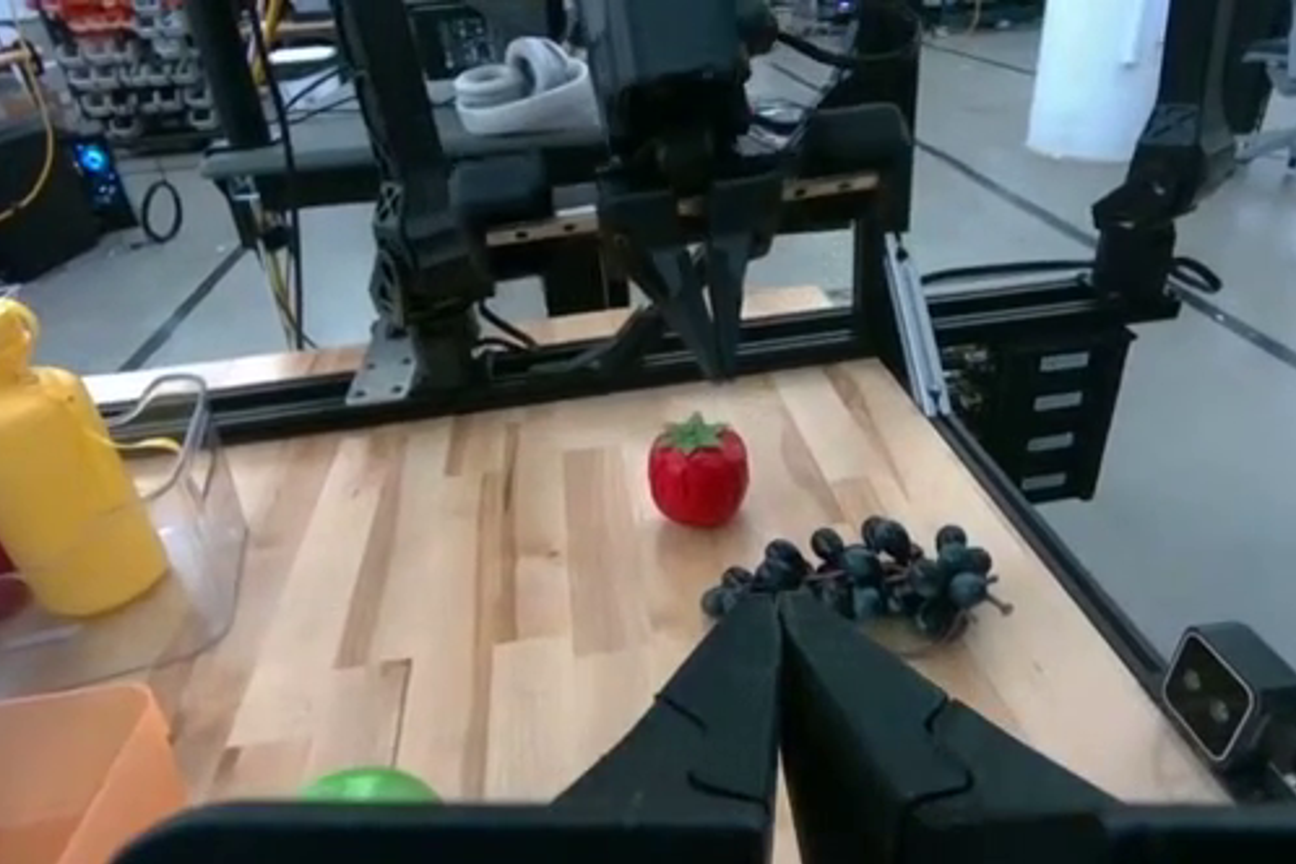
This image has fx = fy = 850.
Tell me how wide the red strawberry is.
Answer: 2.5 inches
